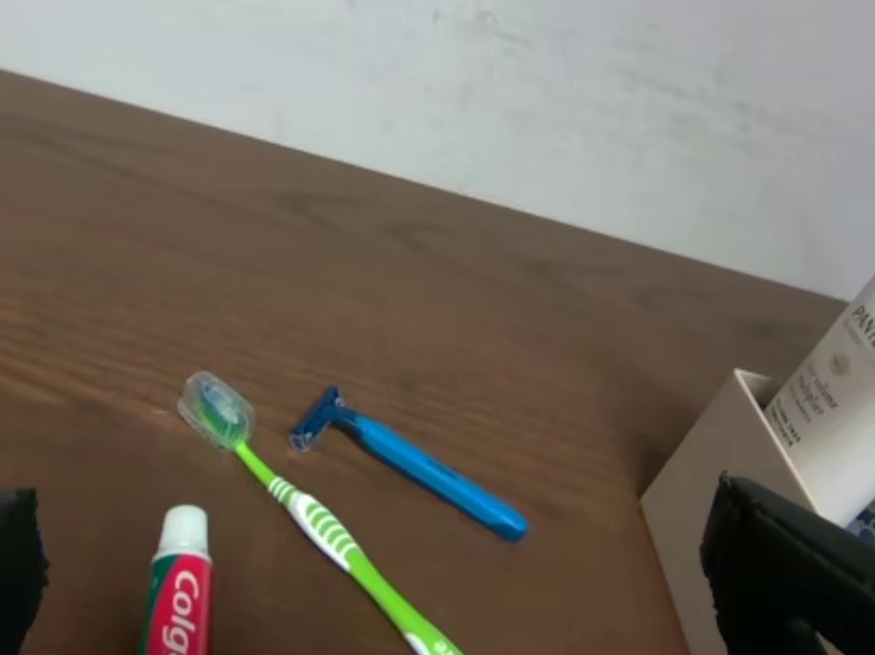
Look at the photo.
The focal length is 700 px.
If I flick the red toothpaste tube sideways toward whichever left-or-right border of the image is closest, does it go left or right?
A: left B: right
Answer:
A
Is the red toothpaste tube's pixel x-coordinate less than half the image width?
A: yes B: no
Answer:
A
